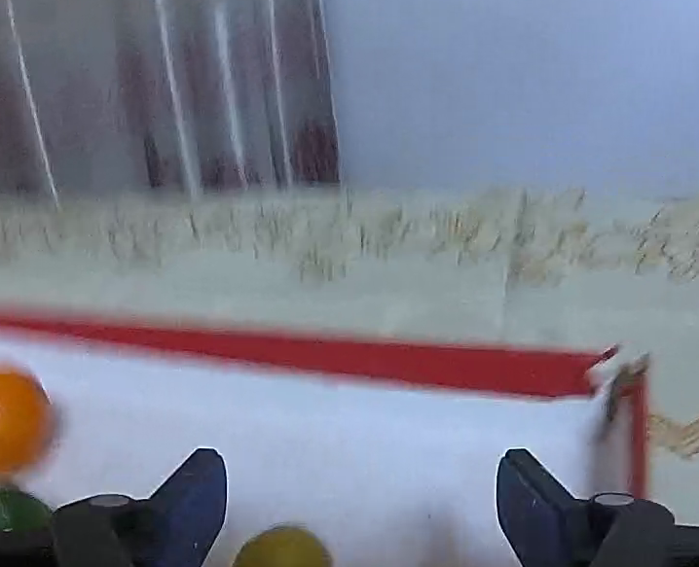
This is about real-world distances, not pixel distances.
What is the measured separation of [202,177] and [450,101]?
41.2 centimetres

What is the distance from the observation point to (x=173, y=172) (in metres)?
1.10

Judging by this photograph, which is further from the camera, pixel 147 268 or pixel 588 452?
pixel 147 268

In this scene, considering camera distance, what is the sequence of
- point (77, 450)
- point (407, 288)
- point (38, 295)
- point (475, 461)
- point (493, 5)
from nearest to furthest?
point (475, 461), point (77, 450), point (407, 288), point (38, 295), point (493, 5)

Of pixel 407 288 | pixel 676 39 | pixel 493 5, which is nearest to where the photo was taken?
pixel 407 288

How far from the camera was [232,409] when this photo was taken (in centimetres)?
27.6

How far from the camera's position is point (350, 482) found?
234mm

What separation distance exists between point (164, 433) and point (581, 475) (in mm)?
152

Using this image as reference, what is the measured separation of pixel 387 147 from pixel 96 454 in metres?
1.01

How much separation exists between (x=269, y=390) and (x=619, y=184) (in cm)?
82.1

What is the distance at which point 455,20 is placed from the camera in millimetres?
1028

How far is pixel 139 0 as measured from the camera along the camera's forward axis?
0.97 meters

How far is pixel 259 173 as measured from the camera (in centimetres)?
122.3

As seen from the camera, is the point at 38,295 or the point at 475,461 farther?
the point at 38,295

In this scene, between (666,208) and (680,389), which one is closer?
(680,389)

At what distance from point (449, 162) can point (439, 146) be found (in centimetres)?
3.1

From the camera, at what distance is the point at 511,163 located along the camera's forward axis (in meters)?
1.06

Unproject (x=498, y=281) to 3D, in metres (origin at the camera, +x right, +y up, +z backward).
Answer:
(0.075, 0.001, -0.361)

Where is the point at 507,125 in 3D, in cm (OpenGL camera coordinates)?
(23.4, 23.4, -104.3)

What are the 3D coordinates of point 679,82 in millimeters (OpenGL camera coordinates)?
(427, 263, -850)

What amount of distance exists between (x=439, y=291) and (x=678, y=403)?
137 mm

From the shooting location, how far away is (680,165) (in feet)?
2.94

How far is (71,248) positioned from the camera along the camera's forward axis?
1.498 ft
